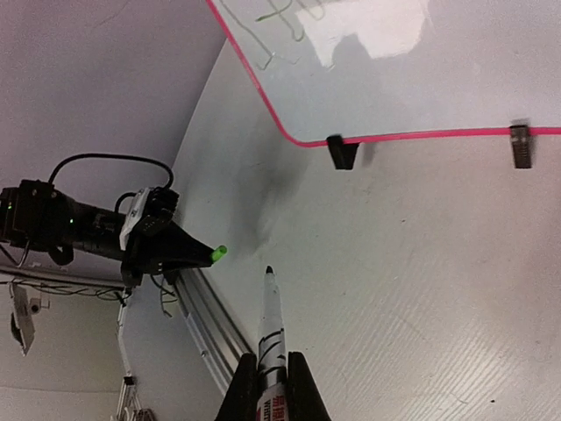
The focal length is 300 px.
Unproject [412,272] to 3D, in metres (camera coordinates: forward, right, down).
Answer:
(0.234, 0.117, 0.051)

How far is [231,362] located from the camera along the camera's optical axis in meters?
0.381

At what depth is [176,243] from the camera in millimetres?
337

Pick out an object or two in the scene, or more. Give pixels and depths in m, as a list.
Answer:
- uncapped marker (270,320): 0.110 m

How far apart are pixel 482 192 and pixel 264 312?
0.193 m

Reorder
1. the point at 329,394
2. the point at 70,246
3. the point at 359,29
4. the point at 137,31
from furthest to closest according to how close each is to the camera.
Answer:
the point at 137,31
the point at 70,246
the point at 359,29
the point at 329,394

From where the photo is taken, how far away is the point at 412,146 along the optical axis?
0.827ft

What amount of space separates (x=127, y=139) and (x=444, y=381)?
746mm

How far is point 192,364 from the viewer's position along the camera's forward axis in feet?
1.543

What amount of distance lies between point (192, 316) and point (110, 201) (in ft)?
1.319

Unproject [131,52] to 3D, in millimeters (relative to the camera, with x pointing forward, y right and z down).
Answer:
(576, -329, -367)

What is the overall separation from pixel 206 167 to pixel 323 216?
0.320 meters

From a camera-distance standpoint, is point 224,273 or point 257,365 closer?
point 257,365

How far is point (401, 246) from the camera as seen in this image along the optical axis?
9.71 inches

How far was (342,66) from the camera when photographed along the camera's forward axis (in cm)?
20.5

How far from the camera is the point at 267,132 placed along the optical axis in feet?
1.414

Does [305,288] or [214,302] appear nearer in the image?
[305,288]

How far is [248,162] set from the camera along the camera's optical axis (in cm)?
45.5
